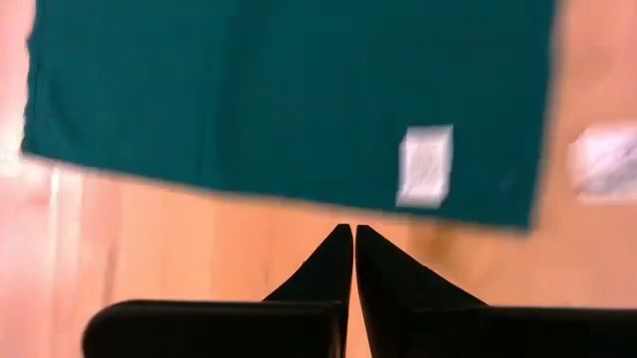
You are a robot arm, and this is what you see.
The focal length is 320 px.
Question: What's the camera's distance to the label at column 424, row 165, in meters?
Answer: Roughly 0.191 m.

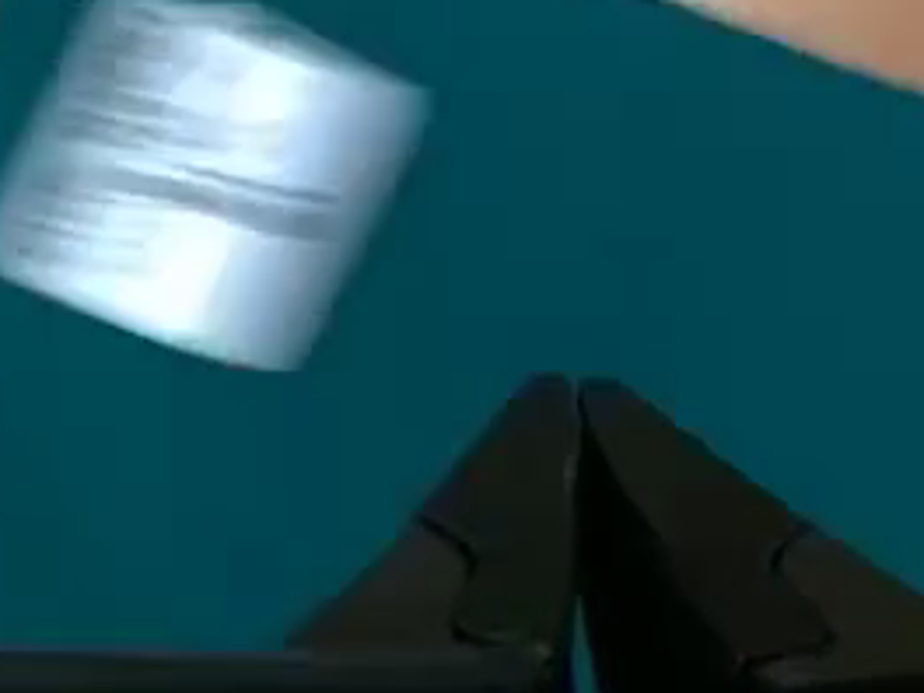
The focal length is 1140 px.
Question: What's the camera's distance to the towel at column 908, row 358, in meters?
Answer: Roughly 0.178 m.

